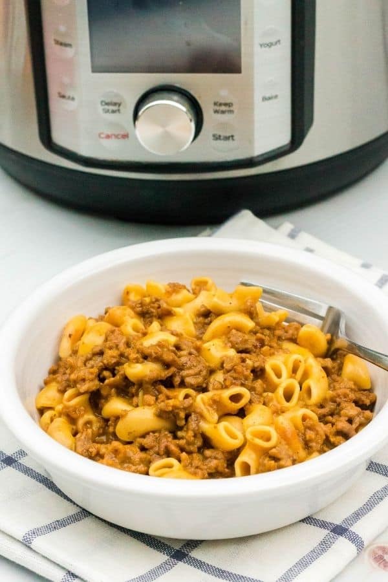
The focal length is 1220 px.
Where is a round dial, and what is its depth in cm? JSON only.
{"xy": [165, 121], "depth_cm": 73.3}
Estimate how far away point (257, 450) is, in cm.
62.2
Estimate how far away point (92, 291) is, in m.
0.73
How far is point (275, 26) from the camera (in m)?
0.73
